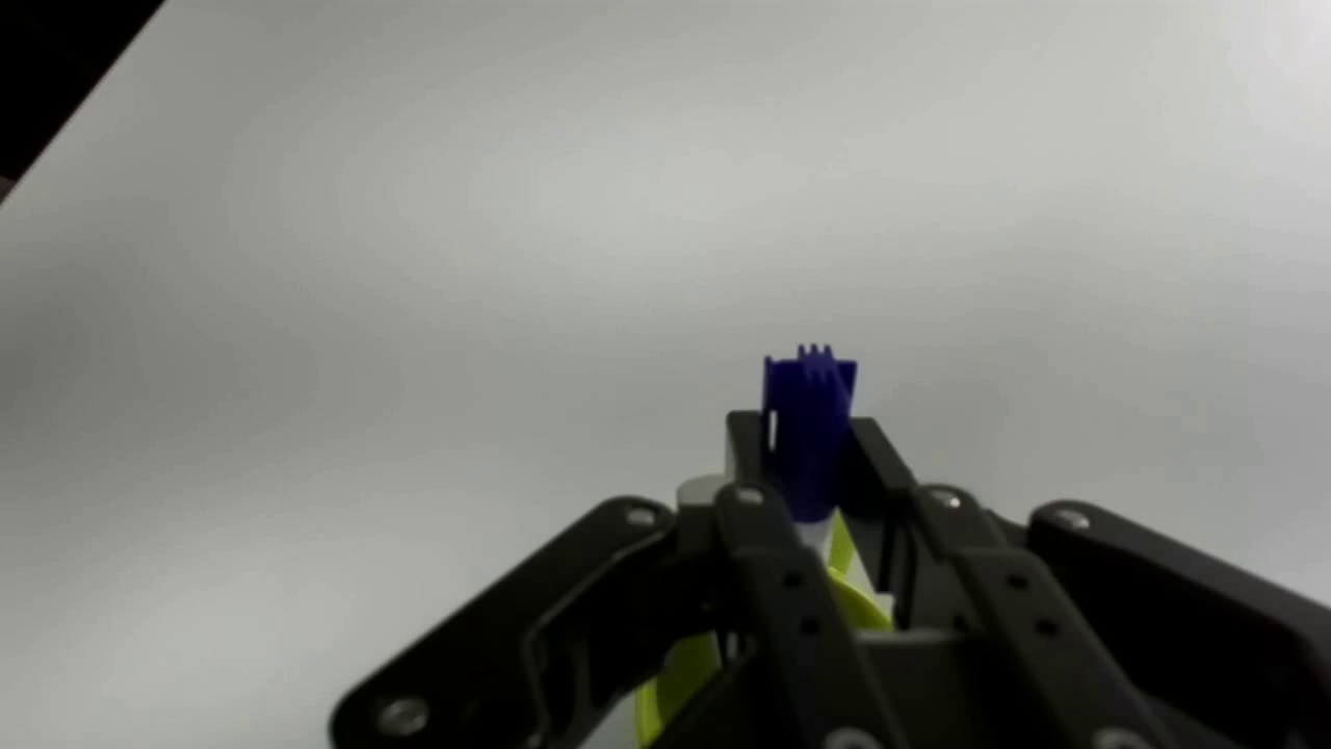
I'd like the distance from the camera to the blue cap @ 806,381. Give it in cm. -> 15.7 centimeters
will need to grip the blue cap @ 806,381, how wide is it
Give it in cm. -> 1.8 centimeters
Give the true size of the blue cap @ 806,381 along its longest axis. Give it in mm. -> 38 millimeters
